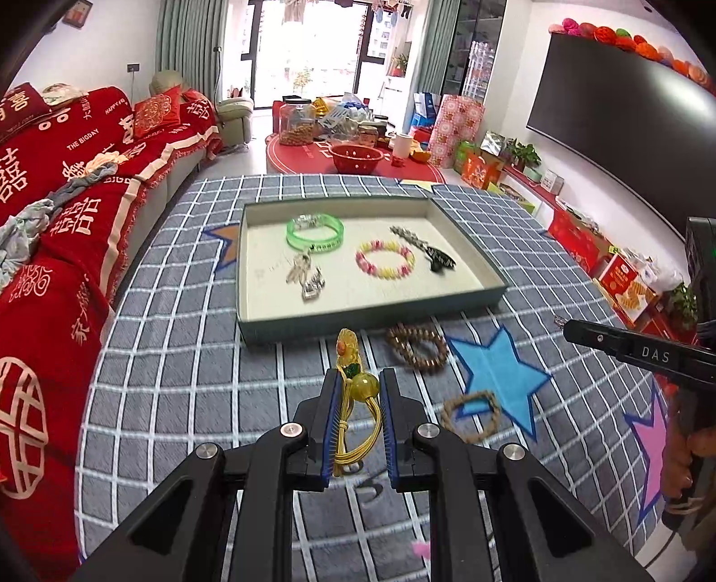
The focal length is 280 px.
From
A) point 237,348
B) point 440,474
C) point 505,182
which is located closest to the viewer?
point 440,474

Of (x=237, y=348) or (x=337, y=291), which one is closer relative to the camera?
(x=237, y=348)

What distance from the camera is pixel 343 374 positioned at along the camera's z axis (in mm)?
123

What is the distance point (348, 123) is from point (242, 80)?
12.155 feet

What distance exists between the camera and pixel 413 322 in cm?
27.6

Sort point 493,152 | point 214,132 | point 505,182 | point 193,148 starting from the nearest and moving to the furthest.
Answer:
point 193,148 < point 214,132 < point 505,182 < point 493,152

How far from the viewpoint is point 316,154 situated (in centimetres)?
99.2

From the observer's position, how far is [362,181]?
1.746ft

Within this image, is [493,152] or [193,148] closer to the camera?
[193,148]

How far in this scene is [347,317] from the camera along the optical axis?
0.240 m

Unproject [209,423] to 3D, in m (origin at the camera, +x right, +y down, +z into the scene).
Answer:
(-0.117, 0.101, 0.177)

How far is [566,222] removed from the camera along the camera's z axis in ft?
4.366

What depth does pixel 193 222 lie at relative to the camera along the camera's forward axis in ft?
1.208

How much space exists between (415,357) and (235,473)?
0.193 meters

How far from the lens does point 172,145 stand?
1.139m

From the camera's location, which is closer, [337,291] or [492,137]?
[337,291]

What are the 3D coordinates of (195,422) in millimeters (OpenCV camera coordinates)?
(-129, 101, 174)

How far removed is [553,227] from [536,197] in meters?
0.403

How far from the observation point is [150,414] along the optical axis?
0.168 m

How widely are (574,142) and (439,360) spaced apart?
2.226 metres

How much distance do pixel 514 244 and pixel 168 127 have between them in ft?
6.955

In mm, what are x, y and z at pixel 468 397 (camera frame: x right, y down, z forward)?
(97, 92, 217)

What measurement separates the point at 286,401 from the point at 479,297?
22.2 centimetres
